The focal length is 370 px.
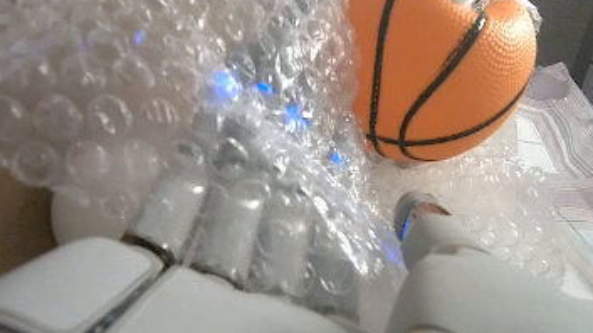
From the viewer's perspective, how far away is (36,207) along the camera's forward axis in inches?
7.46

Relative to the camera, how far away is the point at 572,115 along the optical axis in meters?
0.921

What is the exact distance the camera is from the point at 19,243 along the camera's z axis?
0.178 m

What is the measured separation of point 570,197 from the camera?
2.505 ft

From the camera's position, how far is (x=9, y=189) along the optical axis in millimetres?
178

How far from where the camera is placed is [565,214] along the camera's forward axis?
718 mm

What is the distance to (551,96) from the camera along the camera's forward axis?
97.1 centimetres

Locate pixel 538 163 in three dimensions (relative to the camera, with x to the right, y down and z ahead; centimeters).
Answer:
(54.4, -0.1, 85.4)

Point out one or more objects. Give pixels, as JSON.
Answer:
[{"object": "basketball", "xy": [440, 51]}, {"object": "bubble wrap", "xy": [2, 49]}]

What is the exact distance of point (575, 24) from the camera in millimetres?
1820

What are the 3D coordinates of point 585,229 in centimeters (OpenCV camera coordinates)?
(52.6, 10.9, 68.0)
